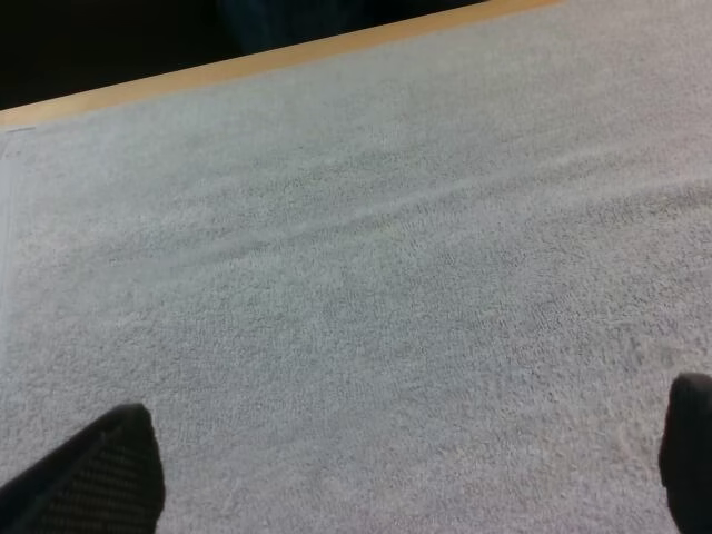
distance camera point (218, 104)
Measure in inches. ~24.8 in
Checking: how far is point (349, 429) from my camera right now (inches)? ~14.0 in
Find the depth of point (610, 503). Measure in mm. ~306 mm
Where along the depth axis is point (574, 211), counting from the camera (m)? ~0.454 m
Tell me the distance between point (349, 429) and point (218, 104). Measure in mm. ~388 mm
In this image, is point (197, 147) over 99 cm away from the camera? no
